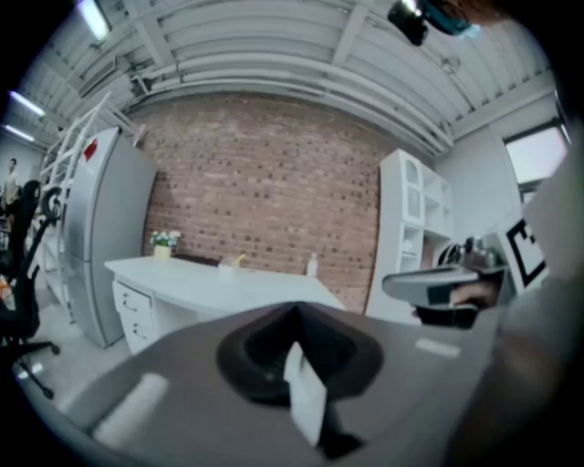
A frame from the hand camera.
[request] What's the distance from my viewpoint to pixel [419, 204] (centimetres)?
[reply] 95.0 cm
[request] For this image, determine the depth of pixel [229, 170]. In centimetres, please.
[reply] 100.2 cm
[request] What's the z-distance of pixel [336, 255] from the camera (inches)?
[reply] 43.7 in
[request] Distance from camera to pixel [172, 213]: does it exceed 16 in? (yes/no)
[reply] yes
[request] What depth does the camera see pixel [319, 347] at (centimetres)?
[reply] 7.2 cm
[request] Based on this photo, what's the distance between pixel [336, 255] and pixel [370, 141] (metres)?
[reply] 1.285 m
